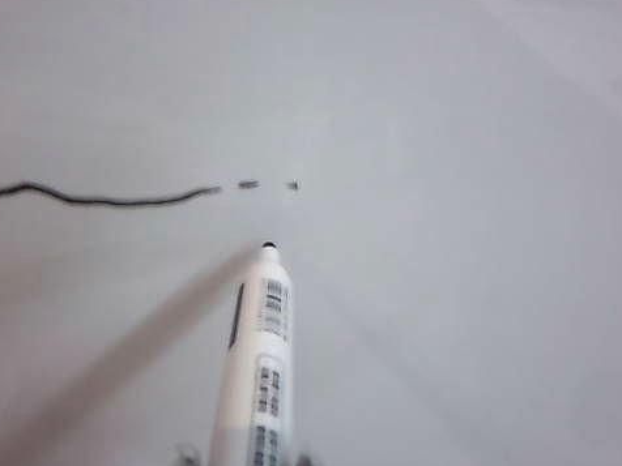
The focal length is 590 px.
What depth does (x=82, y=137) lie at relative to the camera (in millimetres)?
258

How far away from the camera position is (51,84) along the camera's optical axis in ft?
0.86

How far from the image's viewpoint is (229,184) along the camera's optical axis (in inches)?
10.41

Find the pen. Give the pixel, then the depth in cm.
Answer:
(256, 385), 11.2 cm

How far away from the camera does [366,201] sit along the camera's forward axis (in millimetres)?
271

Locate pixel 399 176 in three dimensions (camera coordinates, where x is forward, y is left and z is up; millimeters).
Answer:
(276, -41, 26)

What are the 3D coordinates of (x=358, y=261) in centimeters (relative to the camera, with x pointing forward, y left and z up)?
(26.5, -2.1, -1.3)

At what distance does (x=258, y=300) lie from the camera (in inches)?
5.55

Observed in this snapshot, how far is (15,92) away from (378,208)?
0.17 meters

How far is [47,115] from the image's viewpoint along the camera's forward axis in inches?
10.15

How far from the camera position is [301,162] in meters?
0.27

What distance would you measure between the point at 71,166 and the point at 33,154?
1.7 centimetres

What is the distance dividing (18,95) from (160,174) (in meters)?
0.07

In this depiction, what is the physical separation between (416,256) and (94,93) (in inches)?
6.34

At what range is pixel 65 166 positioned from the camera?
255mm
